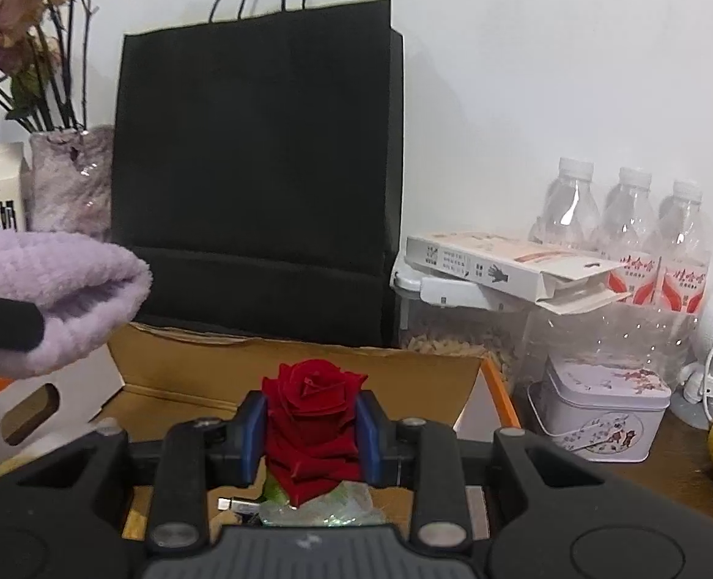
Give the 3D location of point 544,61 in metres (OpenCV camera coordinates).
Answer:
(0.179, -0.210, 0.358)

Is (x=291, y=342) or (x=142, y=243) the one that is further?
(x=142, y=243)

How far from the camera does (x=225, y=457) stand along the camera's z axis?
0.087m

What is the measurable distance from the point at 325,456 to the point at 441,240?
24.0cm

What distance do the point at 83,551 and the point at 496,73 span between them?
434mm

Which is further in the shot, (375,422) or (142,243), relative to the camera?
(142,243)

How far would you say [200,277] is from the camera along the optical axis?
0.359 meters

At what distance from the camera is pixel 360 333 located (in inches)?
13.30

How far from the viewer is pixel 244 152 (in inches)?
12.84

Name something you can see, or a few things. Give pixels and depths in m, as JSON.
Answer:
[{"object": "black bag", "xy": [258, 172], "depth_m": 0.328}, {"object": "open cardboard box", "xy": [432, 374], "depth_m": 0.327}, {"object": "red velvet rose", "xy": [313, 404], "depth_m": 0.134}]

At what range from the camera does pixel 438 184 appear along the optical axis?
1.352 ft

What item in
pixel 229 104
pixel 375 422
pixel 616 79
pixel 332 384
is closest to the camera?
pixel 375 422

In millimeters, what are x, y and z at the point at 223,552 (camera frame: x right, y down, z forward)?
(-17, 34, 50)

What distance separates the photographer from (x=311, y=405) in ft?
0.437

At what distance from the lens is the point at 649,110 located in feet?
1.134

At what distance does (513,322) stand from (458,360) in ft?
0.167

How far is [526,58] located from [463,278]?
8.84 inches

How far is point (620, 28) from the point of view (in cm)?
32.9
